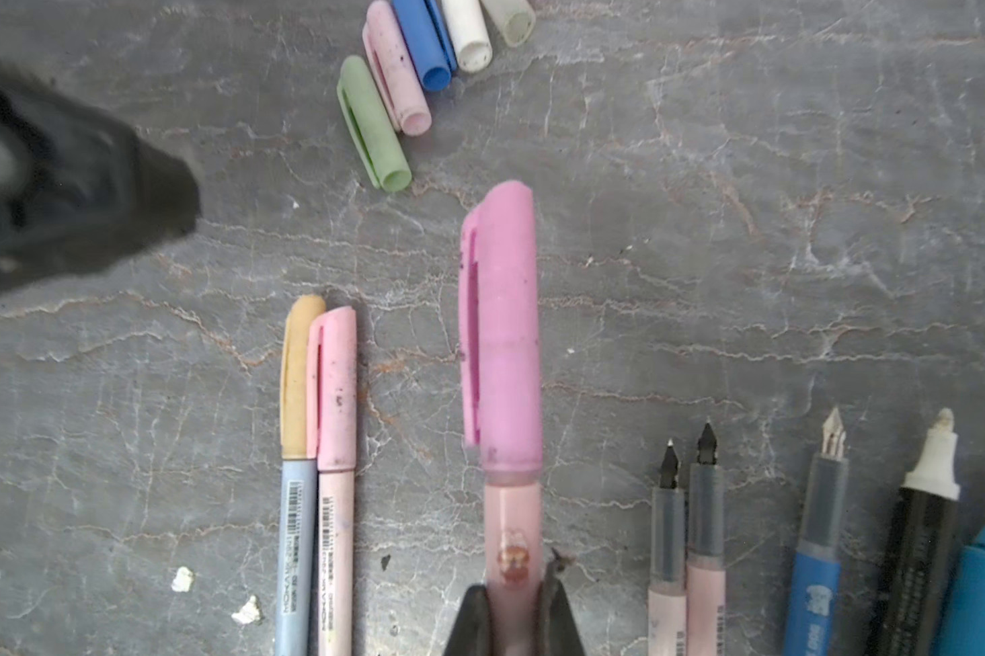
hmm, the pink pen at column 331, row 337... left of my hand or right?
left

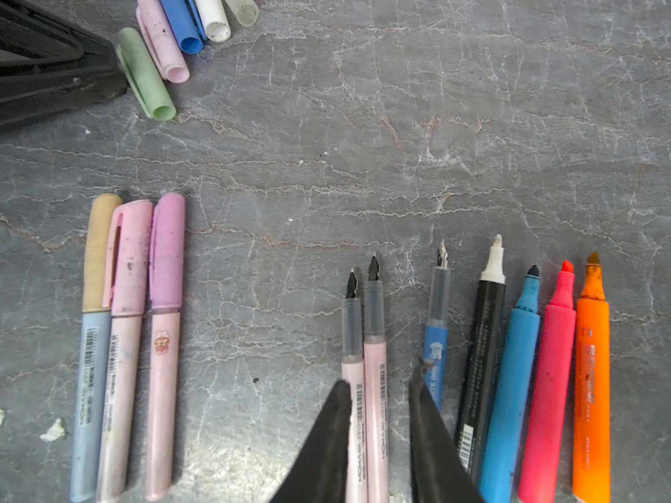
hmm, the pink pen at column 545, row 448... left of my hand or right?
right

